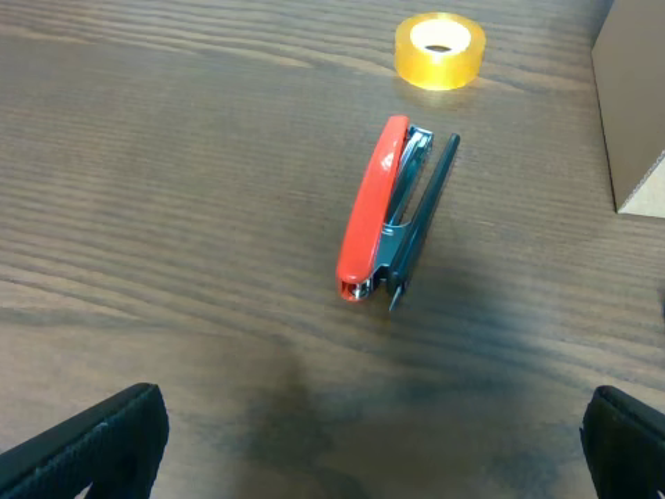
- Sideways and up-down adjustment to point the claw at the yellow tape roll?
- Right 4.3 cm, up 6.7 cm
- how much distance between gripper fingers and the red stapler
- 10.8 cm
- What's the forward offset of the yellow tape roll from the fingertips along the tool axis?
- 24.1 cm
